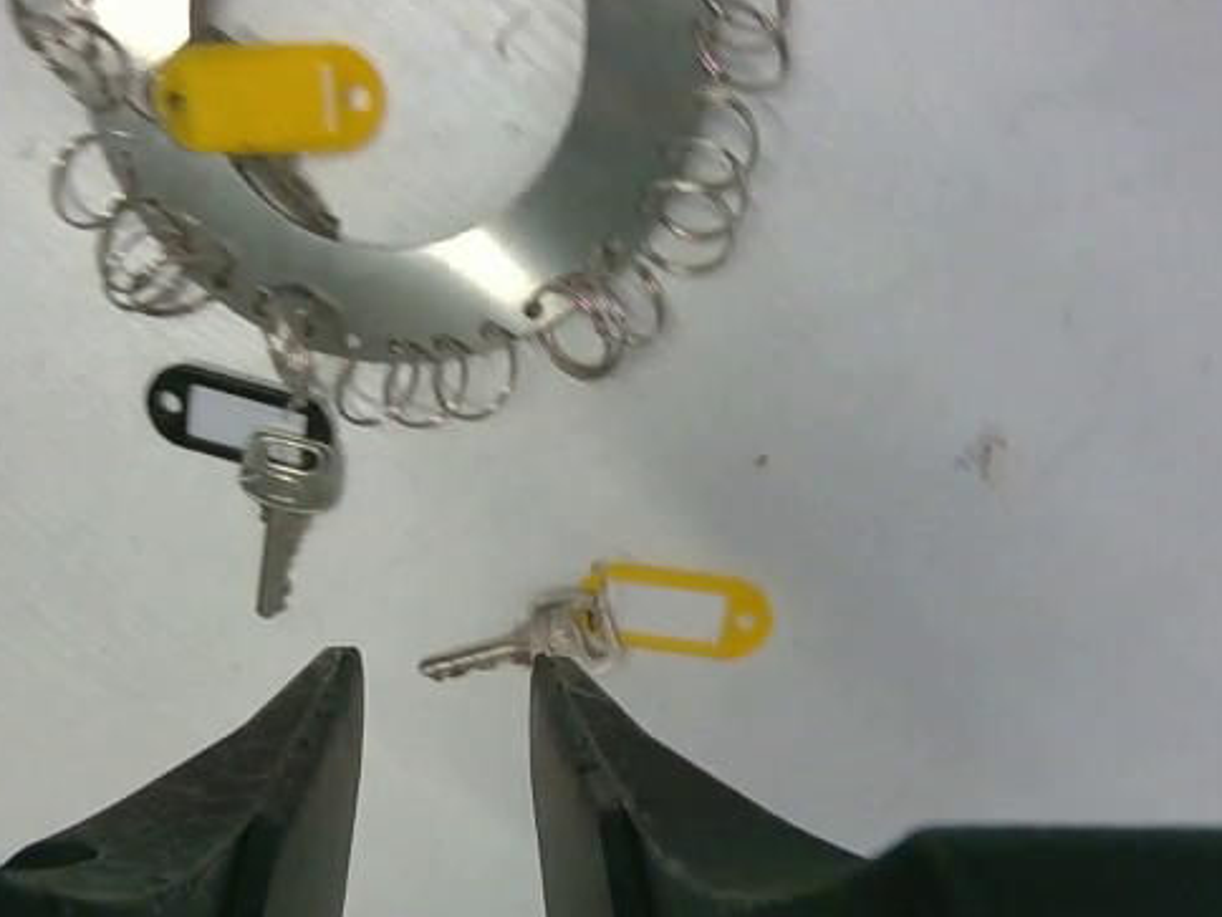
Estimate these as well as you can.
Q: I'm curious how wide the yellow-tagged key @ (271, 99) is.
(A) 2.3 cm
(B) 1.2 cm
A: A
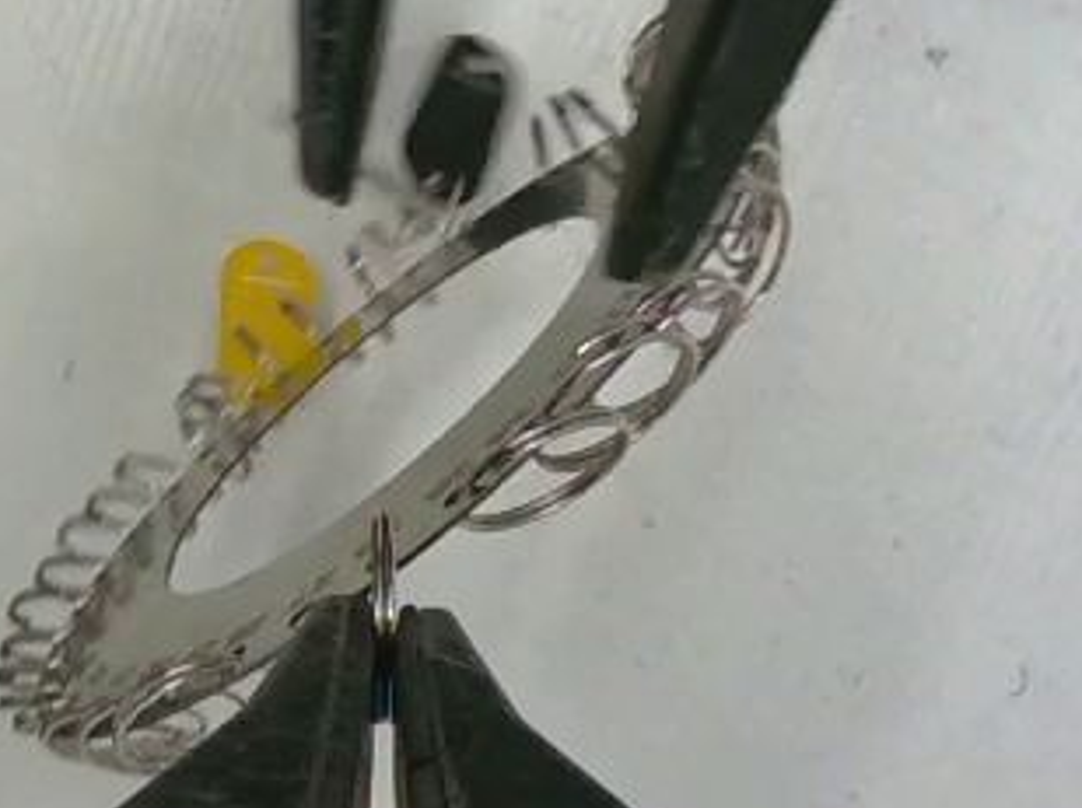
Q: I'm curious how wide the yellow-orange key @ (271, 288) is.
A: 2.5 cm
